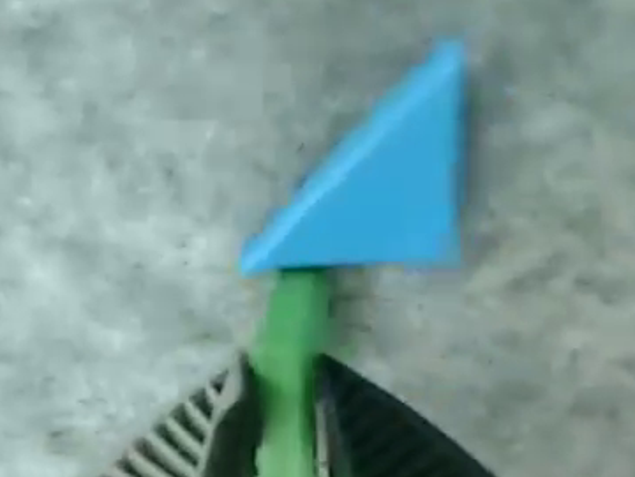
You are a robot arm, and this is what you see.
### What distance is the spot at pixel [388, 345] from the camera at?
roughly 135 mm

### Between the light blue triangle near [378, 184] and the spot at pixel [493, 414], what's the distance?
roughly 51 mm

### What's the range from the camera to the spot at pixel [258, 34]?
roughly 111 mm

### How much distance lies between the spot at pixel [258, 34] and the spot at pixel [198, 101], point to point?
roughly 13 mm

